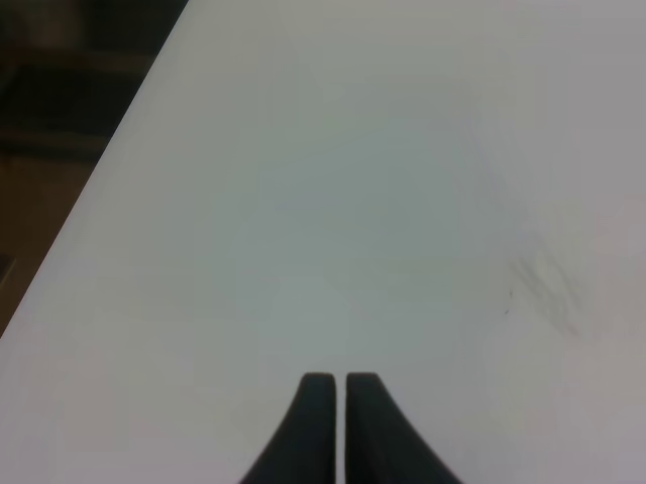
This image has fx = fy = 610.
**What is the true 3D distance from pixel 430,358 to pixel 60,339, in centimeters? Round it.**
I'd say 23 cm.

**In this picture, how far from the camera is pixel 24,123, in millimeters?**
I'd estimate 1485 mm.

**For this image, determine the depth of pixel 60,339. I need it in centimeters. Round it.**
I'd say 39 cm.

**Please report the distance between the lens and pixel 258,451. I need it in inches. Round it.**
Close to 14 in.

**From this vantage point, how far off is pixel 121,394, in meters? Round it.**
About 0.37 m.

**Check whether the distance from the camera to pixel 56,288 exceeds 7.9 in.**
Yes

